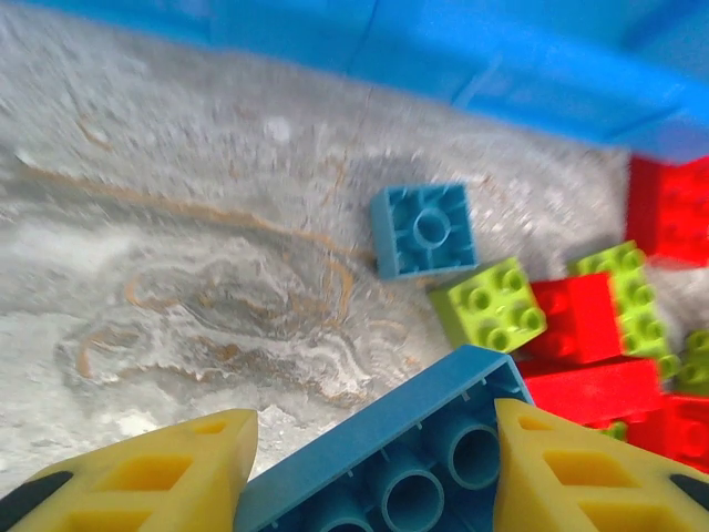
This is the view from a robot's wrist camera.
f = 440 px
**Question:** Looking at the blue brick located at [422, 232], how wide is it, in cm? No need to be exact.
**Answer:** about 4 cm

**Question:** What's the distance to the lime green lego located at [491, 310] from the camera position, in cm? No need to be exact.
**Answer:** about 16 cm

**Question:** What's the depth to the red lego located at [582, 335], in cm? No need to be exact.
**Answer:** about 16 cm

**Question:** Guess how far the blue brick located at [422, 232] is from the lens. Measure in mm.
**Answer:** about 159 mm

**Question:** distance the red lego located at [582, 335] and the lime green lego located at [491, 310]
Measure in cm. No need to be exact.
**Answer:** about 3 cm

